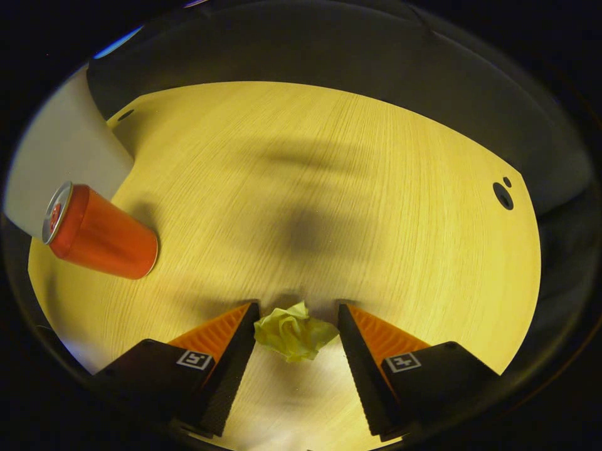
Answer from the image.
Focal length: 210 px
Tell me how far into the scene the paper located at x=294, y=331 sits, measured from the camera.
Answer: 115 mm
Please compute the straight-line distance between the paper located at x=294, y=331 and the point at x=184, y=159.
Answer: 249 mm
What's the depth to the point at x=359, y=322?
Answer: 112 mm
I want to know how far the point at x=296, y=331 is from the camera.
Answer: 115 mm
How far is the point at x=265, y=168 to the point at x=359, y=322?
Answer: 183 mm
What's the depth to the point at x=265, y=168?
Answer: 202 mm
Tell me if the point at x=184, y=159 is beyond 300 mm from the camera. Return a boolean.
Answer: false
